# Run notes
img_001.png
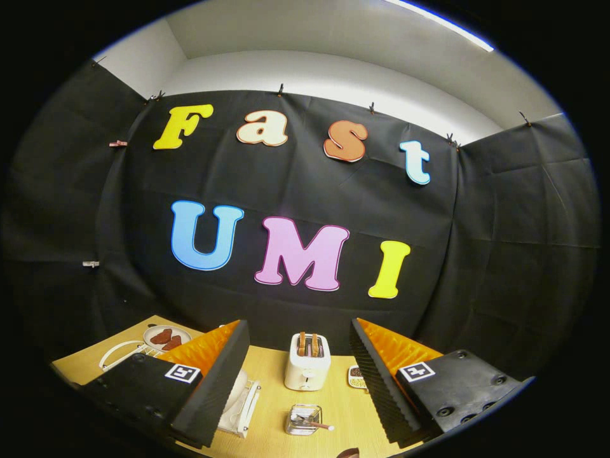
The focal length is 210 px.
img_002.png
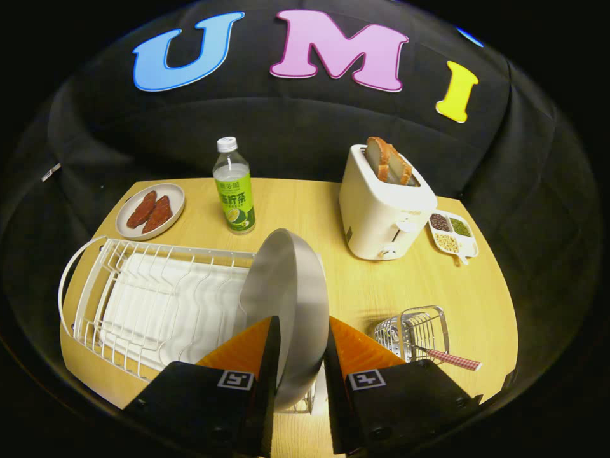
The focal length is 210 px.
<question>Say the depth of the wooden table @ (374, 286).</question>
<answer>Roughly 32.7cm.</answer>
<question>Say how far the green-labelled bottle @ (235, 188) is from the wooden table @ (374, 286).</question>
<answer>Roughly 29.2cm.</answer>
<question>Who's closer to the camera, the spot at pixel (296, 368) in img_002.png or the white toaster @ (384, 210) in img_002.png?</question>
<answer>The spot at pixel (296, 368) in img_002.png.</answer>
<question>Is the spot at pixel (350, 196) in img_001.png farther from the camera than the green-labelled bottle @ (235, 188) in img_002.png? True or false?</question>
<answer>True.</answer>
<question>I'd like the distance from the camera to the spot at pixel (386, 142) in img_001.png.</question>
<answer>Roughly 87.6cm.</answer>
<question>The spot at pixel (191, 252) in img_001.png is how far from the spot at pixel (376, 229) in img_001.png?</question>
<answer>Roughly 77.9cm.</answer>
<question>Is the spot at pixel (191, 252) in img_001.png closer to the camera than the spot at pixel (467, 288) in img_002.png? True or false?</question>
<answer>False.</answer>
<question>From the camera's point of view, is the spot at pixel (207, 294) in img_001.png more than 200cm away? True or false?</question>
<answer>False.</answer>
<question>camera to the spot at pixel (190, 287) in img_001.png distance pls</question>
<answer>Roughly 75.2cm.</answer>
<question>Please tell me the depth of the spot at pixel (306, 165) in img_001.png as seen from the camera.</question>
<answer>Roughly 83.1cm.</answer>
